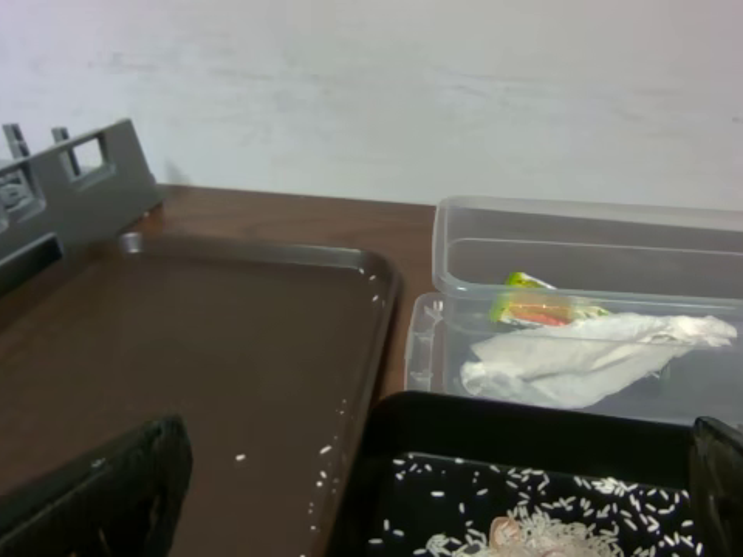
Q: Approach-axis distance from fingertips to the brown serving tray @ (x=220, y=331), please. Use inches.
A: Roughly 10.1 inches.
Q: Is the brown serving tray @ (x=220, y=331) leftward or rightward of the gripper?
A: Left.
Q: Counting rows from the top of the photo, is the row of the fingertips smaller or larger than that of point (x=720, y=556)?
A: Smaller.
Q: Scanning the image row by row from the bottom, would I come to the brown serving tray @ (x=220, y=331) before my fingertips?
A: No.
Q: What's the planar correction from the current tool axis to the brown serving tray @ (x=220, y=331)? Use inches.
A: 6.4 inches left; 5.0 inches down.
